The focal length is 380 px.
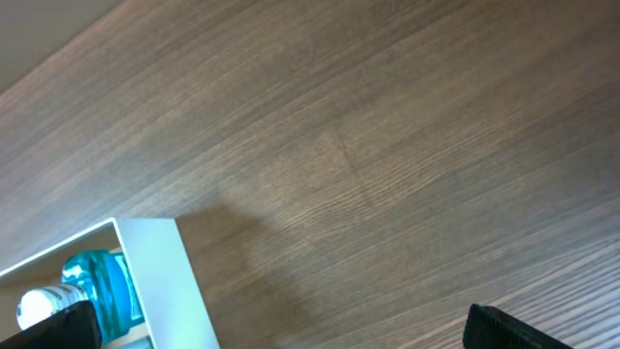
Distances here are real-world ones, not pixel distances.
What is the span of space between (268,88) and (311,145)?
81 millimetres

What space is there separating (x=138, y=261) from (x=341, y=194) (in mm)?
202

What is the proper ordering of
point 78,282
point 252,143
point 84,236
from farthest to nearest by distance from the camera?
point 252,143
point 84,236
point 78,282

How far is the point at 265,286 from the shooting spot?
395 millimetres

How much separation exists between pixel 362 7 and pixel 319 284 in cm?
29.5

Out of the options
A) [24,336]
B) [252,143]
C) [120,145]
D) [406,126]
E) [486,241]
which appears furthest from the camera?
[120,145]

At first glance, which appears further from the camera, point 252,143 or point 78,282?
point 252,143

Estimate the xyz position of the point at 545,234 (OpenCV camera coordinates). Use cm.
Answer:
(21.2, 5.4, 35.2)

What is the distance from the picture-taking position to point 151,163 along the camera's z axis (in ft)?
1.440

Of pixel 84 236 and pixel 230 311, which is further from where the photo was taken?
pixel 230 311

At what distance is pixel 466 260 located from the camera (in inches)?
14.24

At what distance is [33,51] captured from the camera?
0.469 meters

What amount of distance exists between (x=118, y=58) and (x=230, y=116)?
17.4cm

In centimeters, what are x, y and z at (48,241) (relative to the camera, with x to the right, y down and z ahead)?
(-32.4, 8.3, 45.4)

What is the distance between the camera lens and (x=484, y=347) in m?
0.089

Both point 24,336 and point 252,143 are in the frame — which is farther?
point 252,143

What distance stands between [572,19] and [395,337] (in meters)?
0.345

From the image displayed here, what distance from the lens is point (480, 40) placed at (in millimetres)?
385

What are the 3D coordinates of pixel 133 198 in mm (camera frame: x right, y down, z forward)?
(-207, 28, 438)

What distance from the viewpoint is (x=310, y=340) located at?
379mm

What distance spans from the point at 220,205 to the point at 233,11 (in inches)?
8.89

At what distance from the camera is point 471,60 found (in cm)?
38.4

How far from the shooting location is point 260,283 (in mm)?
396
